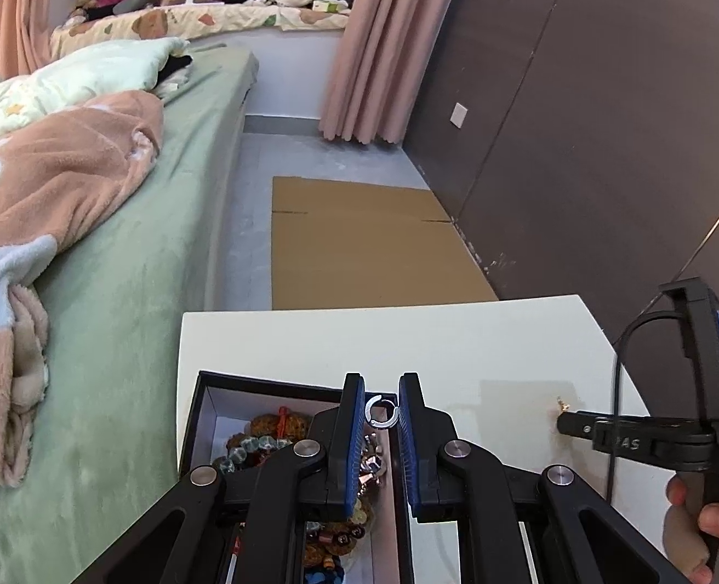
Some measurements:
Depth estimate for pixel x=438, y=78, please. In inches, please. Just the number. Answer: 50.7
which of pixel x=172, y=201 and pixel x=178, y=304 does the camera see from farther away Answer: pixel x=172, y=201
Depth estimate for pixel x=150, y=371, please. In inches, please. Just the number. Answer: 8.2
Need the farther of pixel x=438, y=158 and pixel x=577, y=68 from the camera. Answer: pixel x=438, y=158
